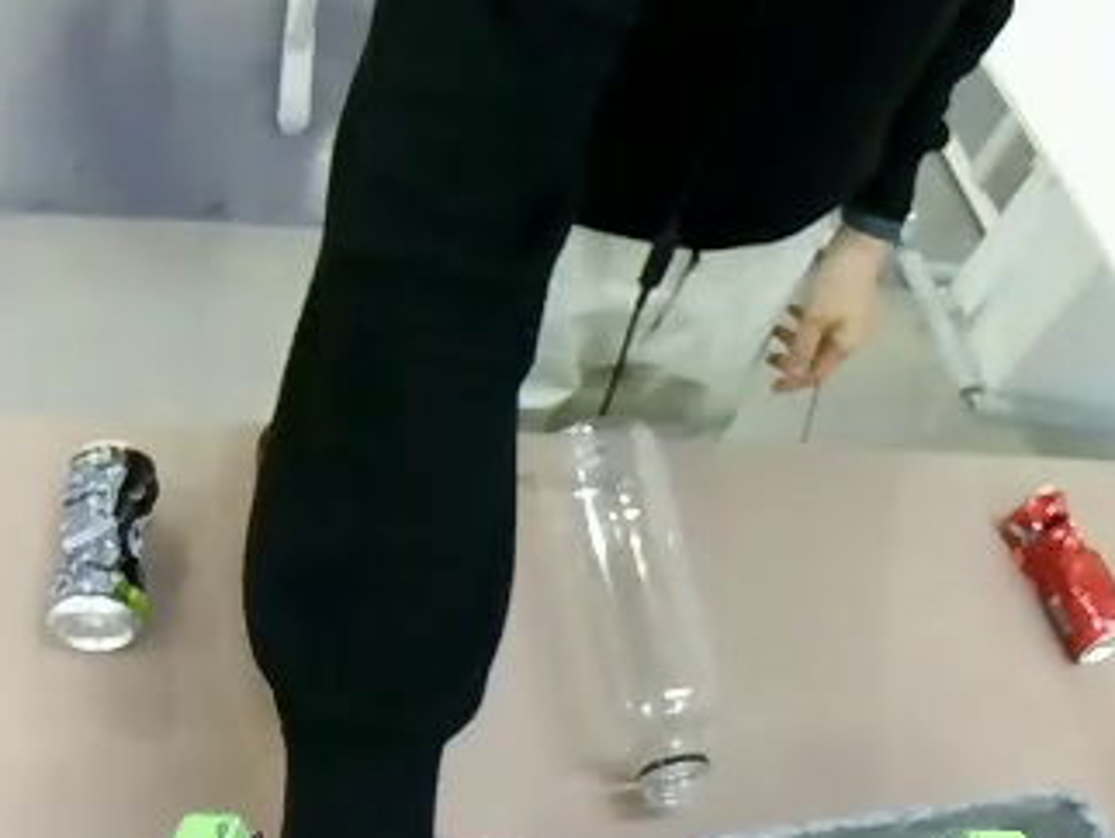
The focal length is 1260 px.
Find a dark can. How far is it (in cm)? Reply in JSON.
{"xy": [95, 597], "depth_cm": 63.2}
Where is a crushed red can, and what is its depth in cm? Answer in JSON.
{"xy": [1082, 597], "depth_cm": 84.6}
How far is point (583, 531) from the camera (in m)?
0.801
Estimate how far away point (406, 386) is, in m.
0.454
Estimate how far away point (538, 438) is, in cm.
82.8
